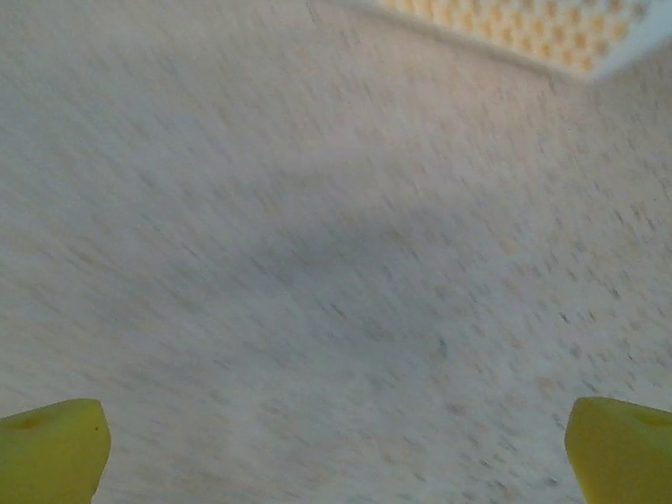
Can you tell how far the spot at (x=317, y=92) is from the camera? [mm] -> 238 millimetres
Report the depth value at the spot at (x=582, y=189). [mm] -> 230 millimetres
The spot at (x=540, y=341) is how far from the camera? [mm] -> 201 millimetres
Estimate the distance between the camera and the spot at (x=466, y=297). [mm] -> 206 millimetres
the spot at (x=394, y=473) vs the spot at (x=585, y=266), which is further away -> the spot at (x=585, y=266)
what depth is the spot at (x=452, y=28) at
[mm] -> 244 millimetres
